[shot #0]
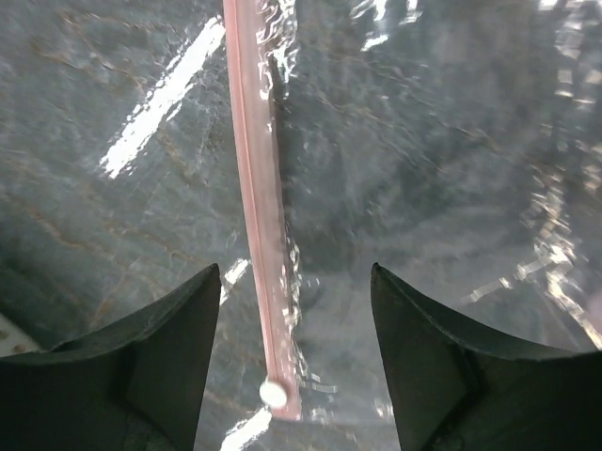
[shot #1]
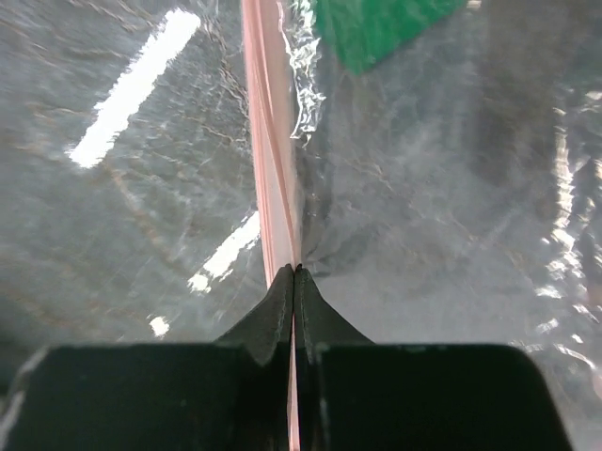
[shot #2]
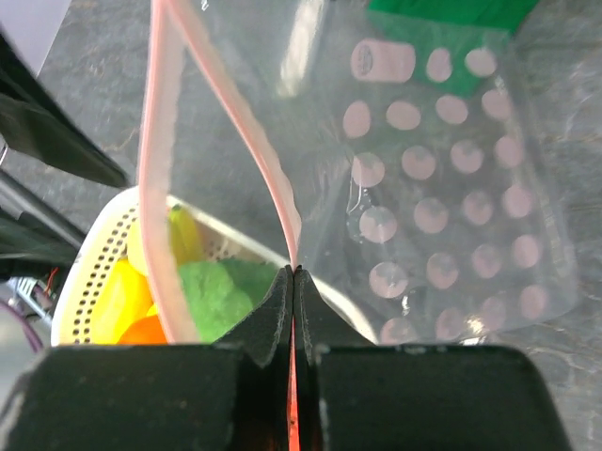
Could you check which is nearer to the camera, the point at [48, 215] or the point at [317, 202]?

the point at [317, 202]

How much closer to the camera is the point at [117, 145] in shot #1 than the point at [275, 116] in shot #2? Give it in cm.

26.3 centimeters

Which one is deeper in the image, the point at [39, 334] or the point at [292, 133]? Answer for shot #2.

the point at [39, 334]

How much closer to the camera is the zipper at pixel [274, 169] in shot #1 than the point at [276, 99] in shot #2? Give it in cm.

26.4 centimeters

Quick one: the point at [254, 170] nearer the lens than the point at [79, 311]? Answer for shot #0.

yes

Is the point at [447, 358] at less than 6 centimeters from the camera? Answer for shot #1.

yes

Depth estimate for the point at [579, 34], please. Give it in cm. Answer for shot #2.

~33.5 centimeters

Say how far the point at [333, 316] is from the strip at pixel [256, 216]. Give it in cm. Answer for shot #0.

~6.4 centimeters

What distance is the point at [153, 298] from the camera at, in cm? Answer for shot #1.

~17.9 centimeters

